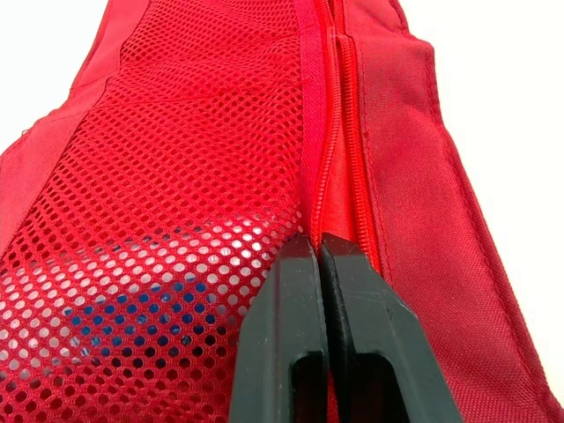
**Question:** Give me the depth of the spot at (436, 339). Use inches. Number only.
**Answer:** 3.4

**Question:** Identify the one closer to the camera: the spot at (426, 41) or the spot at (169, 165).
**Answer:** spot at (169, 165)

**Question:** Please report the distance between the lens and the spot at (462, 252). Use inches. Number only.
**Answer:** 3.8

